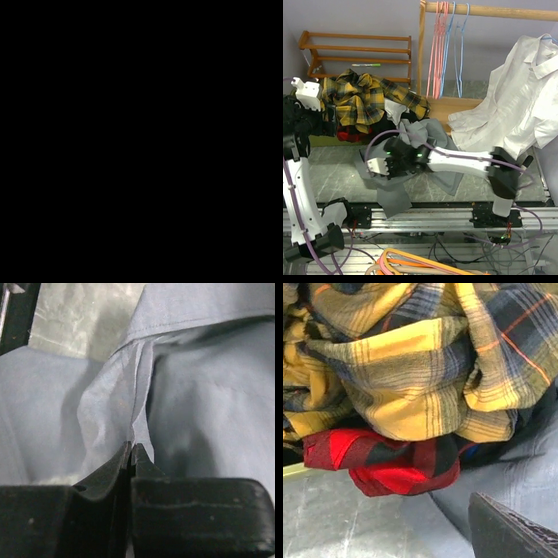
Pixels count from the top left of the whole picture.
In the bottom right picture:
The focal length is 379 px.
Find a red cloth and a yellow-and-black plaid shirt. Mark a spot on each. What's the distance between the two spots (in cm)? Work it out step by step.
Red cloth: pixel (384, 462), depth ≈ 27.8 cm
Yellow-and-black plaid shirt: pixel (350, 342), depth ≈ 21.1 cm
Offset in the image plane ≈ 7.3 cm
Depth offset = 27.8 - 21.1 = 6.7 cm
Straight-line distance = √(offset in the image plane² + depth offset²) = √(7.3² + 6.7²) = 9.9 cm
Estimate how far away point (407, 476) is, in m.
0.274
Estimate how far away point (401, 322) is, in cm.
21.0
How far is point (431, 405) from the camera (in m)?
0.231
